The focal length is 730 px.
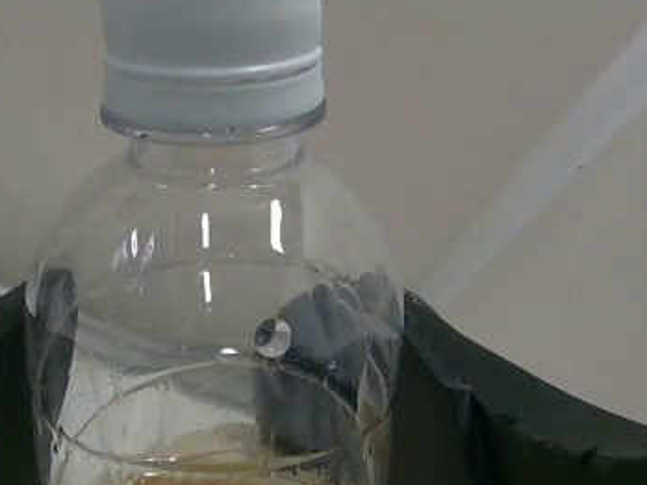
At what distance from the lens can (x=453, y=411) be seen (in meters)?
0.09

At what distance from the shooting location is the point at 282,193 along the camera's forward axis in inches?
4.64

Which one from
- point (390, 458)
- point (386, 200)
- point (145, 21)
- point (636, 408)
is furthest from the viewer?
point (386, 200)

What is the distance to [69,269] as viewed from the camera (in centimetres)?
11.3

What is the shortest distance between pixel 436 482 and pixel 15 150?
579mm

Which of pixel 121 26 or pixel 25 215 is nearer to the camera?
pixel 121 26

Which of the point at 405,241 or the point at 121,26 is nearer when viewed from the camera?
the point at 121,26

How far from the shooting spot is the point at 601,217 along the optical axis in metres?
0.61

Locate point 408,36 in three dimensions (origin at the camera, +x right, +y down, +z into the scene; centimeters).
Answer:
(6.7, -16.4, 57.8)

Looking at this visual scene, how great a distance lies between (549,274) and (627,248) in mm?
76

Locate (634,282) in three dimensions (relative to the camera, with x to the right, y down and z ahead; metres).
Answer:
(0.226, 0.028, 0.561)

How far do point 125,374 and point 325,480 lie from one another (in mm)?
37

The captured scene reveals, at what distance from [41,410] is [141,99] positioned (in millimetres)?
53

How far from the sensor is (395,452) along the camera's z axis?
11.9 centimetres

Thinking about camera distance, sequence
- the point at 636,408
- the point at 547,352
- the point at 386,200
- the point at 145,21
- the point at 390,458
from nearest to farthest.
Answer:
the point at 145,21, the point at 390,458, the point at 636,408, the point at 547,352, the point at 386,200

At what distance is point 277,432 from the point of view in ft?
0.37

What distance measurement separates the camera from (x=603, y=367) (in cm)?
55.6

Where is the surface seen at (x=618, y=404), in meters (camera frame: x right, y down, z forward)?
(0.202, 0.111, 0.535)

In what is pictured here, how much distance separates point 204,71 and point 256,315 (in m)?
0.04

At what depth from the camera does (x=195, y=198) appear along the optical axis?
0.11 m

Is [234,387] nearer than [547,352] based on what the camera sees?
Yes

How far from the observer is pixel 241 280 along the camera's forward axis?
110mm

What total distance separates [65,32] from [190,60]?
1.595 ft
